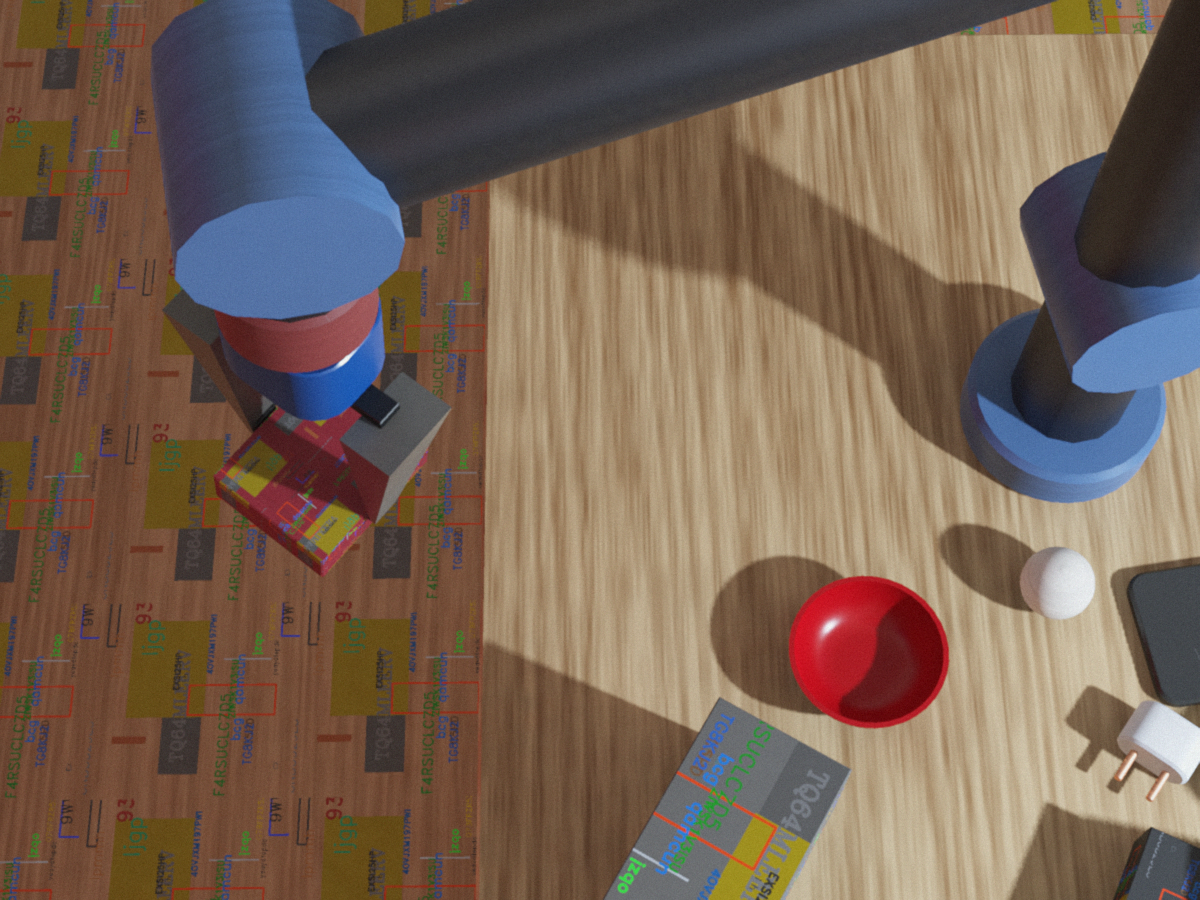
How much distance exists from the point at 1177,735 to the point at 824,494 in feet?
0.759

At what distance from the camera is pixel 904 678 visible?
1.045 metres

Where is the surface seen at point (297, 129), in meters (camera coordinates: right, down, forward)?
(-0.108, -0.115, 0.688)

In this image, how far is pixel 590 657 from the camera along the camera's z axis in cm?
105.5

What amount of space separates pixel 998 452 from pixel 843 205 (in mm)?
197

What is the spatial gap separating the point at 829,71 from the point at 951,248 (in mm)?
481

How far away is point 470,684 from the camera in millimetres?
1704

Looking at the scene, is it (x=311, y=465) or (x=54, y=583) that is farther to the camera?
(x=54, y=583)

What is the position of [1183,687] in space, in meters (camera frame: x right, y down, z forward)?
(0.315, 0.128, 1.039)

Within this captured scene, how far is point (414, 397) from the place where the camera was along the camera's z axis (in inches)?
34.33

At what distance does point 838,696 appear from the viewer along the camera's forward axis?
1.040 m

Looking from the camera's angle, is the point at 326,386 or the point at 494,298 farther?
the point at 494,298

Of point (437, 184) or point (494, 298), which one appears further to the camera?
point (494, 298)

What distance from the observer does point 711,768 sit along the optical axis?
95.3cm

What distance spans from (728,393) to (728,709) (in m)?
0.226

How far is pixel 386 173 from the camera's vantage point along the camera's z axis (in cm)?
70.1

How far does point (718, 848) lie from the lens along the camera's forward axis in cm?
93.7
